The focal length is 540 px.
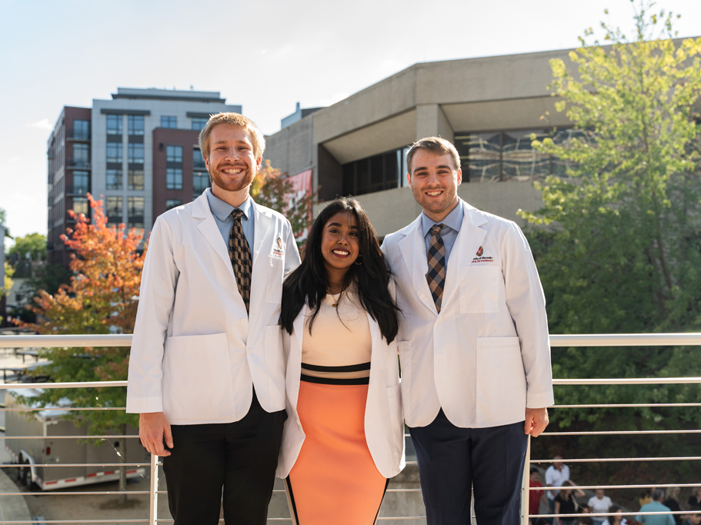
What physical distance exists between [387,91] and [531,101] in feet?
15.5

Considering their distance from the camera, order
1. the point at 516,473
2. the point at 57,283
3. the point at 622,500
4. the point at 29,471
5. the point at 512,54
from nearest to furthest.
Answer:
the point at 516,473, the point at 622,500, the point at 29,471, the point at 512,54, the point at 57,283

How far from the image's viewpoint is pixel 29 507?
12393 mm

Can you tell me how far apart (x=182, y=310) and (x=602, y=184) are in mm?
11669

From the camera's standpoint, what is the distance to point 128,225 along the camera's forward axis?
57527 mm

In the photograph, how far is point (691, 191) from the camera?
11.2 metres

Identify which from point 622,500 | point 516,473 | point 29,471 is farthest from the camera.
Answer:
point 29,471

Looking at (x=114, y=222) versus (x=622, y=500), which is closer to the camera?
(x=622, y=500)

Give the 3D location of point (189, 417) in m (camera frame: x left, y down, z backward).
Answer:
(0.66, 0.63, -2.23)

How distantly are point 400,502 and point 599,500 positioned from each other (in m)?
3.57

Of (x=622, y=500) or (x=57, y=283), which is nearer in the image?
(x=622, y=500)

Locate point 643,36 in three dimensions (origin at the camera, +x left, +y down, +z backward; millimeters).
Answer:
(-6400, -4937, -11714)

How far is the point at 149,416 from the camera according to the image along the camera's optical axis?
7.26ft

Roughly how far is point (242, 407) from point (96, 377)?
10266mm

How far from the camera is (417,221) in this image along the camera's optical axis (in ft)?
8.90

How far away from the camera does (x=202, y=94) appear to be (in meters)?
69.7

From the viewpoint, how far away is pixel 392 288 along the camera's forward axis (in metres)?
2.60

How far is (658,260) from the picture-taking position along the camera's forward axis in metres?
11.7

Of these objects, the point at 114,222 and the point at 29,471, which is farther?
the point at 114,222

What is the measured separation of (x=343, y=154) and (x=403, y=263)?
20.3m

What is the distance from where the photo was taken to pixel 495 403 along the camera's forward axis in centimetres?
233

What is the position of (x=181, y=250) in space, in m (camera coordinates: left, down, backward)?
(0.71, -0.05, -2.32)

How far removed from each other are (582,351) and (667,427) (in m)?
2.64
